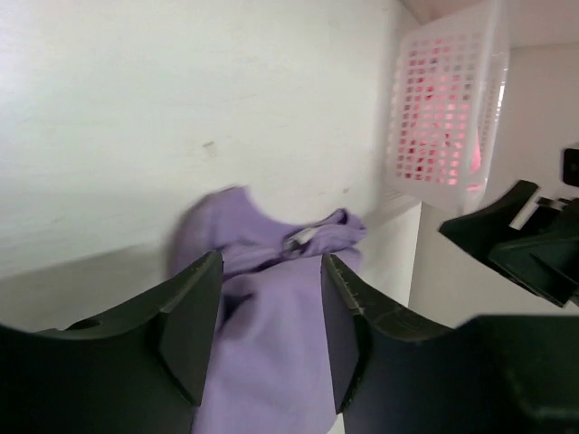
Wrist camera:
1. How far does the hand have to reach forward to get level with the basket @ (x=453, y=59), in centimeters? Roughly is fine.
about 31 cm
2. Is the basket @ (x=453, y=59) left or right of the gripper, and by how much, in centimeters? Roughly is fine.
right by 19 cm
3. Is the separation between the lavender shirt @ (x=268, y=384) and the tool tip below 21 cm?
yes
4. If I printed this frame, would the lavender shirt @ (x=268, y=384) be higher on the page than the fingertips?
no
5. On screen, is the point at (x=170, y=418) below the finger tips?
yes
